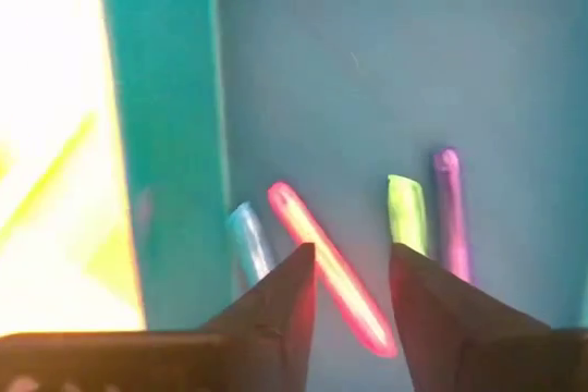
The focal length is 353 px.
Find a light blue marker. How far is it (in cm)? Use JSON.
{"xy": [248, 242], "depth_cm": 14.9}
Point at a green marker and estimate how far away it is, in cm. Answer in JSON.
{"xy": [406, 212], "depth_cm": 14.7}
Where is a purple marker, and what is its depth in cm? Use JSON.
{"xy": [450, 218], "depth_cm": 14.8}
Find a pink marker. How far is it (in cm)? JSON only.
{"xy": [331, 271], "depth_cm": 15.4}
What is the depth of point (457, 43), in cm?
14.0
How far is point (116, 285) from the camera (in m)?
0.155
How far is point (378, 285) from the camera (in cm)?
16.0
